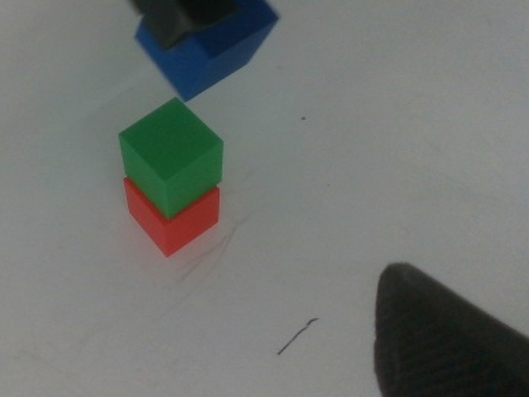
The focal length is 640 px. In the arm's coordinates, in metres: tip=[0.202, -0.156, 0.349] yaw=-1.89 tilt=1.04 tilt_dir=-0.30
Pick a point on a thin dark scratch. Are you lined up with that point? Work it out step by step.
Thin dark scratch: at (311, 321)
Spot straight below the gripper: below the image
Gap right in the image ~ 0.077 m
Gap up in the image ~ 0.132 m
Image right, in the arm's axes = (cos(yaw), sin(yaw)) = (cos(-1.89), sin(-1.89)) = (-0.314, -0.949)
Image up, in the arm's axes = (-sin(yaw), cos(yaw)) = (0.949, -0.314)
Move = gap right * image right + gap up * image up = 0.077 * (-0.314, -0.949) + 0.132 * (0.949, -0.314) = (0.101, -0.115) m
New position = tip + move = (0.202, -0.156) + (0.101, -0.115) = (0.303, -0.271) m
Distance to move = sqrt(0.101**2 + (-0.115)**2) = 0.153 m
Lined up (within 0.02 m)? 0.153 >= 0.02, so no
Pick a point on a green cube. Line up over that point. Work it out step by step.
Green cube: at (170, 145)
Spot straight below the gripper: below the image
Gap right in the image ~ -0.012 m
Gap up in the image ~ 0.205 m
Image right, in the arm's axes = (cos(yaw), sin(yaw)) = (cos(-1.89), sin(-1.89)) = (-0.314, -0.949)
Image up, in the arm's axes = (-sin(yaw), cos(yaw)) = (0.949, -0.314)
Move = gap right * image right + gap up * image up = -0.012 * (-0.314, -0.949) + 0.205 * (0.949, -0.314) = (0.198, -0.053) m
New position = tip + move = (0.202, -0.156) + (0.198, -0.053) = (0.400, -0.209) m
Distance to move = sqrt(0.198**2 + (-0.053)**2) = 0.205 m
Lined up already (within 0.02 m)? 0.205 >= 0.02, so no
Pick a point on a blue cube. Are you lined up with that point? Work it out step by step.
Blue cube: at (211, 54)
Spot straight below the gripper: below the image
Gap right in the image ~ 0.013 m
Gap up in the image ~ 0.173 m
Image right, in the arm's axes = (cos(yaw), sin(yaw)) = (cos(-1.89), sin(-1.89)) = (-0.314, -0.949)
Image up, in the arm's axes = (-sin(yaw), cos(yaw)) = (0.949, -0.314)
Move = gap right * image right + gap up * image up = 0.013 * (-0.314, -0.949) + 0.173 * (0.949, -0.314) = (0.160, -0.067) m
New position = tip + move = (0.202, -0.156) + (0.160, -0.067) = (0.362, -0.223) m
Distance to move = sqrt(0.160**2 + (-0.067)**2) = 0.173 m
Lined up (within 0.02 m)? 0.173 >= 0.02, so no
